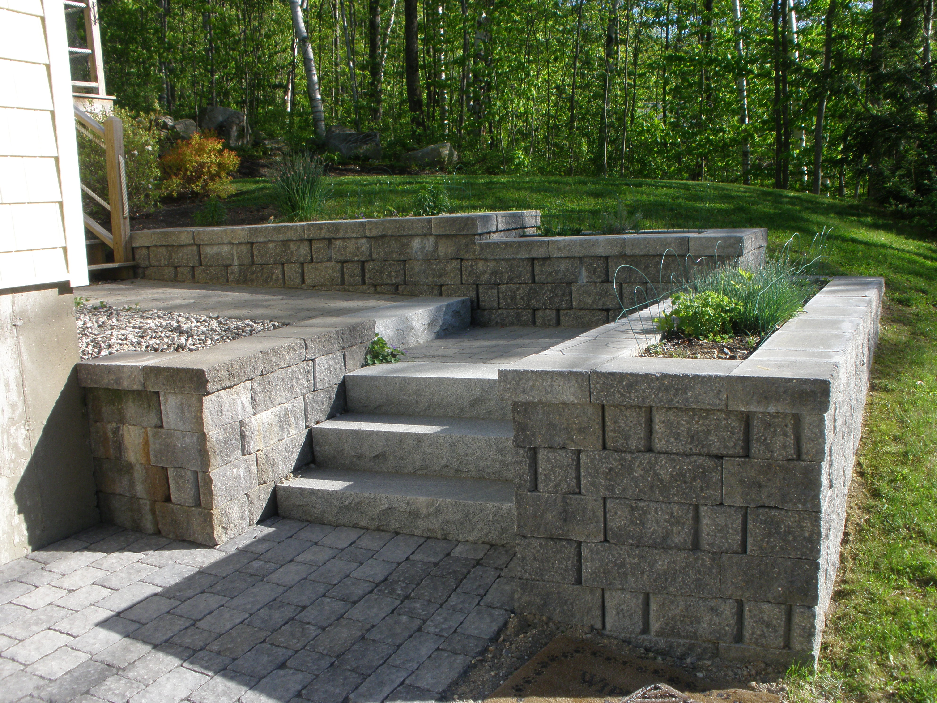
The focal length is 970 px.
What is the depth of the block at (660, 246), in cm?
561.5
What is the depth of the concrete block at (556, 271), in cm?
583.0
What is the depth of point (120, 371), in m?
4.04
